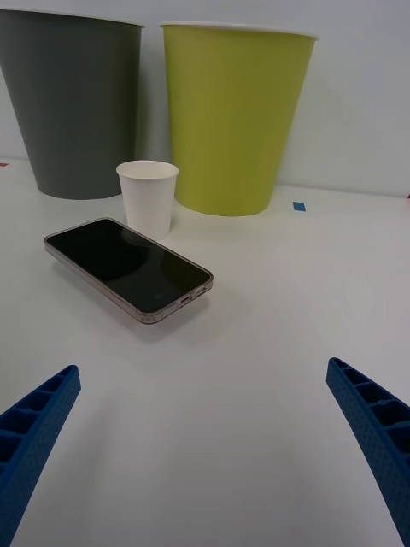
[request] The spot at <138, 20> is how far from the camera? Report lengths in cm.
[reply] Approx. 51.3 cm.
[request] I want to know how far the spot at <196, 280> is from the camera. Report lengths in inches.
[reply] Approx. 11.2 in.
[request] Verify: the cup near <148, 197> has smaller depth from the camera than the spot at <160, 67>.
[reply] Yes.
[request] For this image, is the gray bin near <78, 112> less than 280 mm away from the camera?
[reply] No.
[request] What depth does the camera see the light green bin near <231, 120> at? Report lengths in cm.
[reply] Approx. 41.6 cm.
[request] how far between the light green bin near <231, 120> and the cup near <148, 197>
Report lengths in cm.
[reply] Approx. 14.8 cm.
